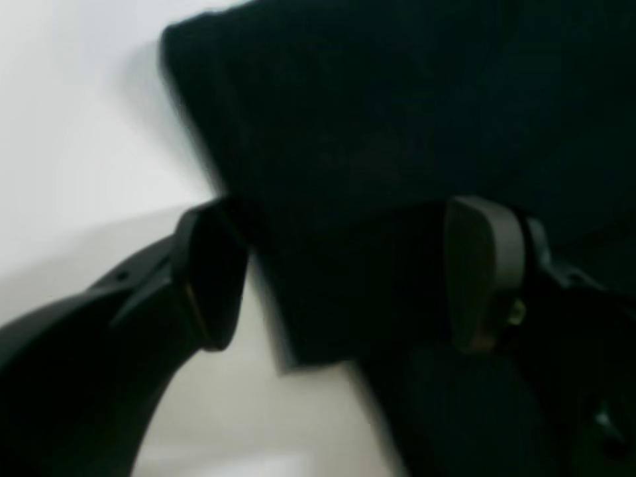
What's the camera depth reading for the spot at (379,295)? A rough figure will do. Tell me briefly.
Maybe 12 centimeters.
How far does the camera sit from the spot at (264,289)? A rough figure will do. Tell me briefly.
It's 12 centimeters away.
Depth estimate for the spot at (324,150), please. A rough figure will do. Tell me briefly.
I'd say 11 centimeters.
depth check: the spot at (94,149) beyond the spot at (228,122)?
Yes
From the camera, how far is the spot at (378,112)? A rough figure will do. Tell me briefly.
The depth is 11 centimeters.
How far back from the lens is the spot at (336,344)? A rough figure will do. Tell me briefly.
Maybe 12 centimeters.
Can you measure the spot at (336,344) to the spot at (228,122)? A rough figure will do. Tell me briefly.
Somewhere around 8 centimeters.
